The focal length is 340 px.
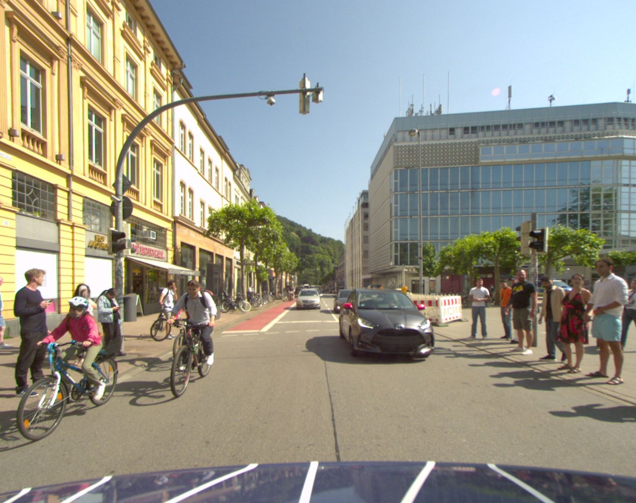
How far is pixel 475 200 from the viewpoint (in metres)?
58.9

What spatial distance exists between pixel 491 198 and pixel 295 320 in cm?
5201

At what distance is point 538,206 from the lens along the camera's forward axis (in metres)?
57.7

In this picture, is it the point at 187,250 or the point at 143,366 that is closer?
the point at 143,366

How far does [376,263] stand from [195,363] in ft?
235

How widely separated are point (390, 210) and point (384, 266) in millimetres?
10765

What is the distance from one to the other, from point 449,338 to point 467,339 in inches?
19.9

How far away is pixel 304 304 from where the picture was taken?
23.5 metres

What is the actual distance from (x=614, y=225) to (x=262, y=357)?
6754 cm

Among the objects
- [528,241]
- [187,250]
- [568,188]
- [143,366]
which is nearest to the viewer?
[143,366]

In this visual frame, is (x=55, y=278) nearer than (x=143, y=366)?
No

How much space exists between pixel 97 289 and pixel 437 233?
2114 inches

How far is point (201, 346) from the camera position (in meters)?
5.40

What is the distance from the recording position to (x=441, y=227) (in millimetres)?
59372

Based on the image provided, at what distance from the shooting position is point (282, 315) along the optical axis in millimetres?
20148

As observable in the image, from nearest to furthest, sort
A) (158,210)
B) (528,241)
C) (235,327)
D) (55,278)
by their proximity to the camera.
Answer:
(528,241), (55,278), (235,327), (158,210)

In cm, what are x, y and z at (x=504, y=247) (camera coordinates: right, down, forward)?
(1323, -18, 2465)

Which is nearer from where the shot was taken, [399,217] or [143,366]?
[143,366]

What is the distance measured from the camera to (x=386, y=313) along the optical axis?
26.7 feet

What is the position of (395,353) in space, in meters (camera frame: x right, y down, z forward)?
(1.89, 2.52, 8.20)

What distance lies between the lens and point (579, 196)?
57081 mm

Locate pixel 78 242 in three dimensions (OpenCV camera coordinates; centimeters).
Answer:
(-909, -30, 1314)

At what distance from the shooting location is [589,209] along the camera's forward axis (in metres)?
56.6
